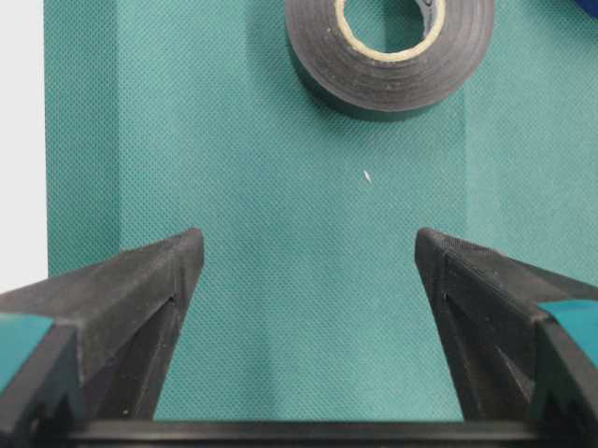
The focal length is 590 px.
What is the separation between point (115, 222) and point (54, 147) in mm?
34

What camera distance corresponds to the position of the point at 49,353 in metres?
0.090

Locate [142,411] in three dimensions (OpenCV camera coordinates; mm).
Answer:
(-31, 41, 127)

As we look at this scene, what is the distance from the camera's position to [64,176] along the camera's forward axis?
0.681ft

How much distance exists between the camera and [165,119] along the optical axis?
0.692 ft

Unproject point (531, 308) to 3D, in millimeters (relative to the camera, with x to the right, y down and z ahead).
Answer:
(40, 15, 98)

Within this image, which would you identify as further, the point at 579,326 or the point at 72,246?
the point at 72,246

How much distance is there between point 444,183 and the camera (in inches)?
8.41

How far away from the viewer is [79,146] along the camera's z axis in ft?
0.685

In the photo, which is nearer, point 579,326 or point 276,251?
point 579,326

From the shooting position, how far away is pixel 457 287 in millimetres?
130

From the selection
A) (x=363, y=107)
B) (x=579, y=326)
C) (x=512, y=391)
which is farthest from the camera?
(x=363, y=107)

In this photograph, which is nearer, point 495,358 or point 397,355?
point 495,358

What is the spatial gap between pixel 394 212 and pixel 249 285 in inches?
2.27

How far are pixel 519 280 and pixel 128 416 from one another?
8.3 centimetres

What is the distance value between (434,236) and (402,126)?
7.5 centimetres

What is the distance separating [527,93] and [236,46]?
107mm

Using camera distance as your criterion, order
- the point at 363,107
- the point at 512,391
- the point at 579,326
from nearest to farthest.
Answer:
1. the point at 579,326
2. the point at 512,391
3. the point at 363,107

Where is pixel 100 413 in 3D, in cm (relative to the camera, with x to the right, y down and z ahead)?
(-4.0, 4.1, 12.5)

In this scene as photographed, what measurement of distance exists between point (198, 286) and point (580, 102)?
0.154m

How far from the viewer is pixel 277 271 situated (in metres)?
0.210

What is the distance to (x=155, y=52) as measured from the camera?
0.695 ft

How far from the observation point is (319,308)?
20.9 centimetres
